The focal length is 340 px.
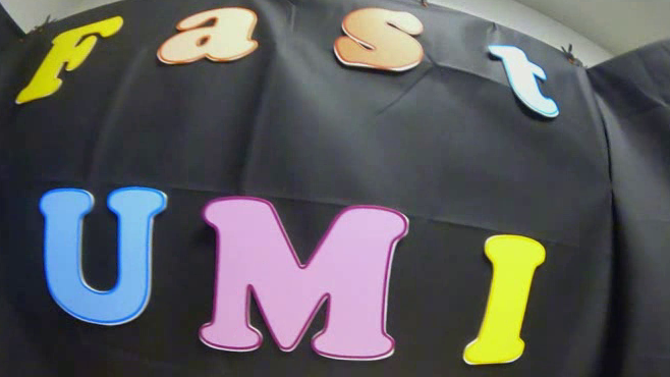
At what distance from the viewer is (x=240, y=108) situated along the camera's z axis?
1.989 feet

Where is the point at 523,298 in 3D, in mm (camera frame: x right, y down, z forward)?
(388, 230, 547)

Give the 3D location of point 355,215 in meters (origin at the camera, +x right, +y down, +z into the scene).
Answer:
(0.036, 0.052, 0.554)

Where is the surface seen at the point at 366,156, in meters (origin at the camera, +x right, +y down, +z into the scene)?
(0.056, -0.068, 0.595)

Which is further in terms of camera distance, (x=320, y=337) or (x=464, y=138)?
(x=464, y=138)

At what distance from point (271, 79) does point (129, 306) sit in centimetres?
56.6

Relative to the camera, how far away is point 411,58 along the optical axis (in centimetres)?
69.3

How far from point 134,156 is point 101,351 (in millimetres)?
464

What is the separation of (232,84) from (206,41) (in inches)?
7.75

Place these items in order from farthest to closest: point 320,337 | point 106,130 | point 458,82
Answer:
point 458,82, point 106,130, point 320,337

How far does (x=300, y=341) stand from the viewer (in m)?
0.50

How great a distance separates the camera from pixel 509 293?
54.6 cm

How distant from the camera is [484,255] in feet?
1.85

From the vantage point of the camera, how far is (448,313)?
1.731 feet

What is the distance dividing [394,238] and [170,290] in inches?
16.31

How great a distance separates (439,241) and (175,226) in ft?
1.56

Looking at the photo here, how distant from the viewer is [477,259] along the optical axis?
1.834ft

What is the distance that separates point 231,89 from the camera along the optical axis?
2.035ft

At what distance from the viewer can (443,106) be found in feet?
2.14

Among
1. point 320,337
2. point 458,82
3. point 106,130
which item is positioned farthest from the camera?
point 458,82

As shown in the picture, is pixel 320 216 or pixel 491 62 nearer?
pixel 320 216

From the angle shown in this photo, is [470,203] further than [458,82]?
No

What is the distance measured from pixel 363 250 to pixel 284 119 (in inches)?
12.16
